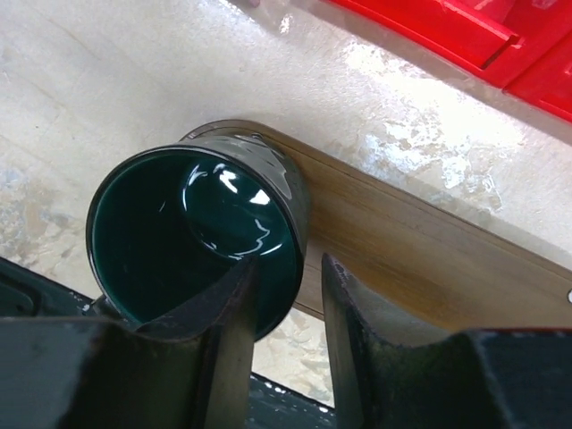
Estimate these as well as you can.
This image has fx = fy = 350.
Q: Range to the point at (346, 167)? Roughly is fine. Tell me briefly.
A: 8 inches from the camera.
Q: Say which is nearer to the lens: the dark green mug seen at (197, 241) or the point at (370, 414). Tell me briefly.
A: The point at (370, 414) is nearer.
Q: At what distance from the camera does the point at (352, 311) appear? Roughly is fine. Tell me briefly.
A: About 3 inches from the camera.
